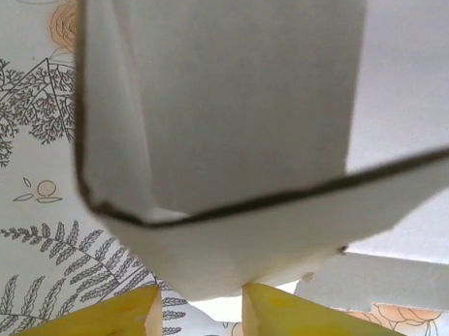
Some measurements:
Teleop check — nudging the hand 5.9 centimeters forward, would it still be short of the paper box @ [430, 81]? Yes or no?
Yes
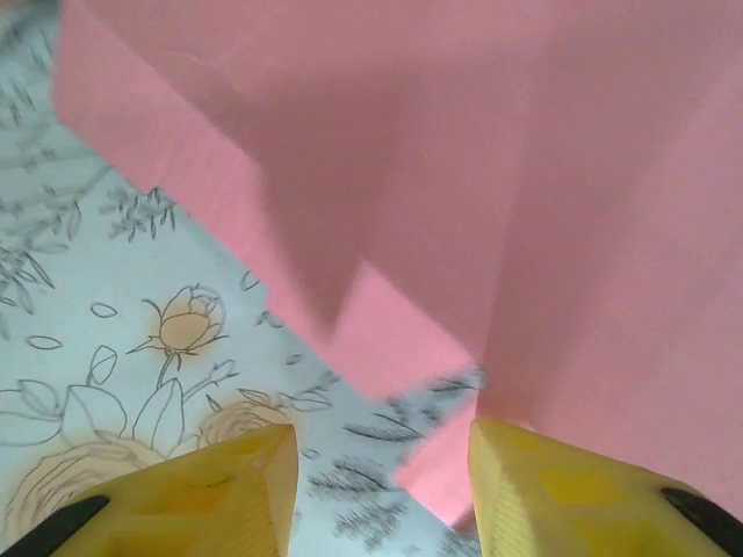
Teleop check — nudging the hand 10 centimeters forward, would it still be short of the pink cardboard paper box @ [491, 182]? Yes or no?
No
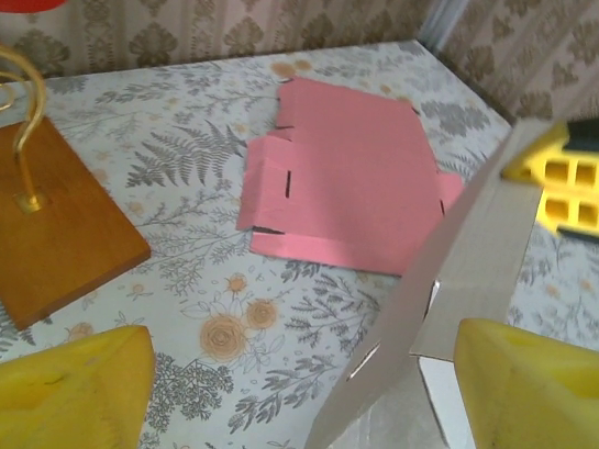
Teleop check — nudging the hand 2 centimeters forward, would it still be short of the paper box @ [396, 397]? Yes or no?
Yes
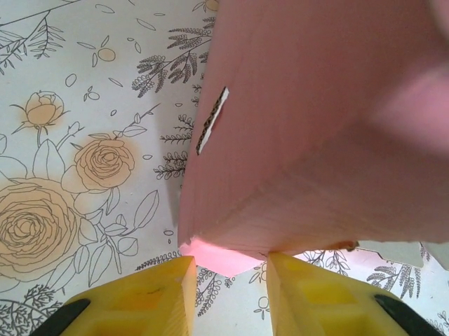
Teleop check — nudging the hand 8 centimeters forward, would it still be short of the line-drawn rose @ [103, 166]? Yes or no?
No
